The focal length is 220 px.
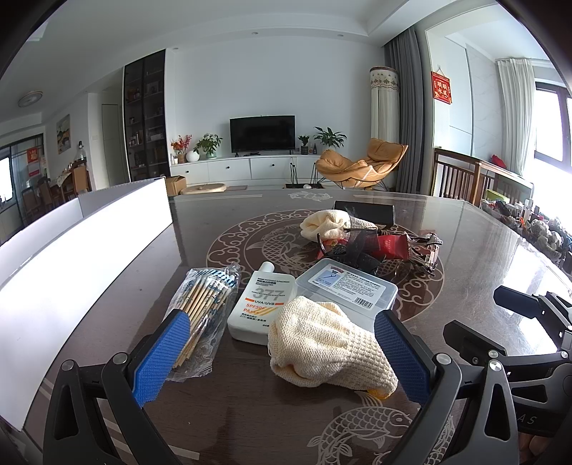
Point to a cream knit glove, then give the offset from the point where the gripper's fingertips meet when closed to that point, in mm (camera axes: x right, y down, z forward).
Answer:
(328, 343), offset (31, 25, -2)

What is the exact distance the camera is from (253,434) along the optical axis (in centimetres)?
10.7

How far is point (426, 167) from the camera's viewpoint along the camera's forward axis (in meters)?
2.05

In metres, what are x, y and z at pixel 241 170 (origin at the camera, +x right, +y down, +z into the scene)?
(-0.513, -1.032, 2.772)

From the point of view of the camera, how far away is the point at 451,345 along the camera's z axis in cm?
10.5

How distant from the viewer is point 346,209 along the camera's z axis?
1.106 feet

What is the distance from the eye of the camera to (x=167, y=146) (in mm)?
2603

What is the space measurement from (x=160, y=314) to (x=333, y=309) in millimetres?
177

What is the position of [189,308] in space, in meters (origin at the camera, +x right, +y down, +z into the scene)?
(-0.084, 0.055, 0.186)

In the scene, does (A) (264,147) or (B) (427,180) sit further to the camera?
(A) (264,147)

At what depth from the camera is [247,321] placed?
17.9 centimetres

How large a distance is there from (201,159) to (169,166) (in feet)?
1.61

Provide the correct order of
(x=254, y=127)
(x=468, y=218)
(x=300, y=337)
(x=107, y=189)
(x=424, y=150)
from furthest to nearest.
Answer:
1. (x=254, y=127)
2. (x=424, y=150)
3. (x=468, y=218)
4. (x=107, y=189)
5. (x=300, y=337)

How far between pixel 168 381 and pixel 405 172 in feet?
9.63

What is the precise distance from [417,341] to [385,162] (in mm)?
2246

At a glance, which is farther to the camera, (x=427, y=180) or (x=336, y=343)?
(x=427, y=180)

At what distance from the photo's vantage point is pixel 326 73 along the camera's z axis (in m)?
2.28

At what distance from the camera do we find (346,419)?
11.3 cm

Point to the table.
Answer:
(475, 250)
